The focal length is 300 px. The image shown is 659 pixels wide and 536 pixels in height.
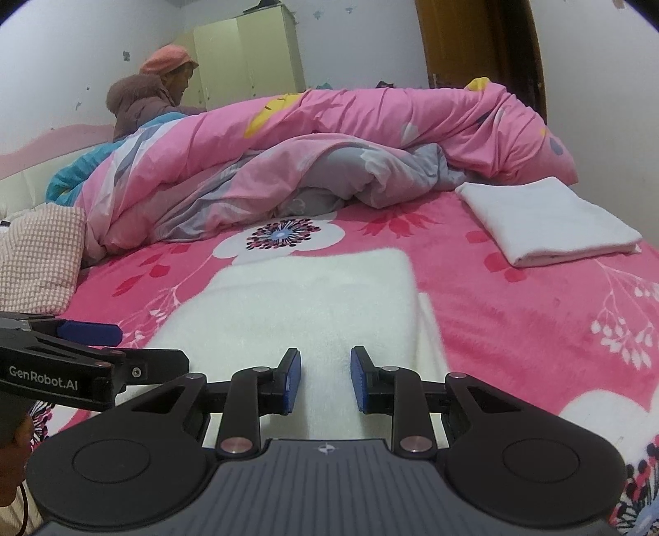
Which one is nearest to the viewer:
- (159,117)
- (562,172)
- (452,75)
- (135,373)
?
(135,373)

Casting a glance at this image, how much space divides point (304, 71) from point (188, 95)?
3.200 feet

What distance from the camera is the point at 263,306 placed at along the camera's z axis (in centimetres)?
22.1

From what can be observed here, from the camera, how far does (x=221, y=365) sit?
159mm

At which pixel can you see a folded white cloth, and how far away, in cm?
(548, 218), 37.7 cm

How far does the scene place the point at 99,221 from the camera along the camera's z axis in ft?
1.829

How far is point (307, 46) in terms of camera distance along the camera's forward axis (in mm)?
2030

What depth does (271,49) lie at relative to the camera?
1.750 meters

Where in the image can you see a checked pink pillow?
[37, 255]

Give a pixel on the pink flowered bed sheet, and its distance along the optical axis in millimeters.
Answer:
(514, 330), 240 millimeters

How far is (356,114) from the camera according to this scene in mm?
594

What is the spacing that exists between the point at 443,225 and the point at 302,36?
2.531 m

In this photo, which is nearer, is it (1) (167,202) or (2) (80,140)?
(1) (167,202)

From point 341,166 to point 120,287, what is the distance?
18.18 inches

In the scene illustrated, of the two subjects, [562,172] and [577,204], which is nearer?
[577,204]

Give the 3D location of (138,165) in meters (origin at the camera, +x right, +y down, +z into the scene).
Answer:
(-0.408, -0.257, 0.542)

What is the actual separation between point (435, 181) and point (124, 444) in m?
0.656

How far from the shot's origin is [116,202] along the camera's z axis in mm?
558

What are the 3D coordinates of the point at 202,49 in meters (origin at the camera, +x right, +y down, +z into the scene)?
(-0.954, -1.798, 1.705)

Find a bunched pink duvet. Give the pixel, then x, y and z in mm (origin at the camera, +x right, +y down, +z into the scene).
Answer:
(329, 136), at (6, -279, 538)

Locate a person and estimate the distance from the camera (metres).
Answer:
[156,95], 0.858 metres

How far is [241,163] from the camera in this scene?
0.604 meters

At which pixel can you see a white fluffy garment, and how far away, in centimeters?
[305, 305], 21.4 centimeters
